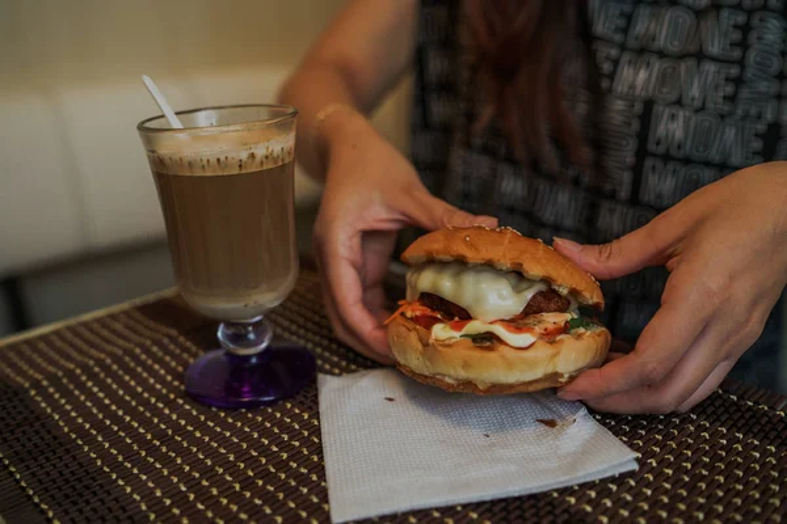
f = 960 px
1. I'm about to grab the burger. How wide is it in meters? Reply in plain English.
Around 0.101 m, I'd say.
2. The glass of latte: how wide in meters? Reply in plain English.
I'd put it at 0.065 m.
3. how long is the thing, the glass of latte
(Unit: meters) Reply in plain English.
Somewhere around 0.155 m.
4. If you stretched a string from the meat patty located at (531,307) straight to the glass of latte located at (234,241), how long would it be in meters? Reply in plain English.
My estimate is 0.155 m.
5. Between the melted cheese located at (475,288) and the burger located at (496,313), what's the distance in meters? Reply in plain English.
About 0.016 m, straight-line.
6. Distance of the meat patty located at (531,307) from the lens in meters? Reply in plain English.
The camera is 0.467 m from the meat patty located at (531,307).
